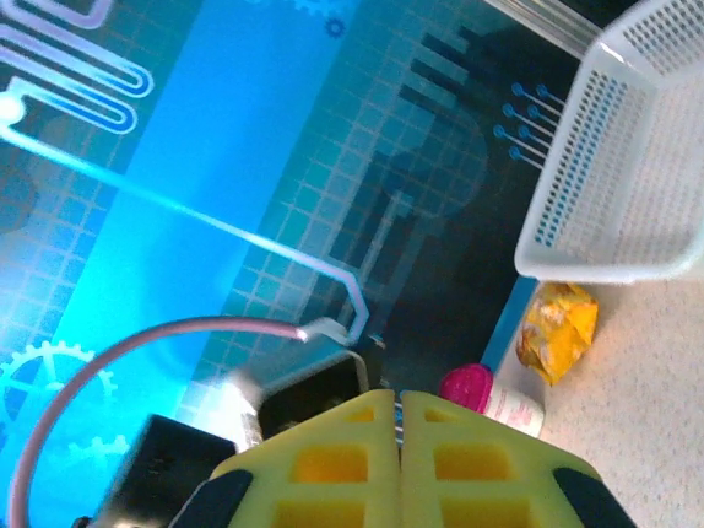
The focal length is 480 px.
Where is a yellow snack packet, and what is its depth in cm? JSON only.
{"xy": [557, 326], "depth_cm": 56.0}
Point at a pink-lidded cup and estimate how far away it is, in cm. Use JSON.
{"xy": [470, 386], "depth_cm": 56.0}
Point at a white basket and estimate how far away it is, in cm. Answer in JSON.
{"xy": [669, 109], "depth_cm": 59.8}
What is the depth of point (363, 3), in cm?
70.2
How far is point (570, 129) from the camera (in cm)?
61.7
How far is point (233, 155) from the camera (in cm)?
68.0
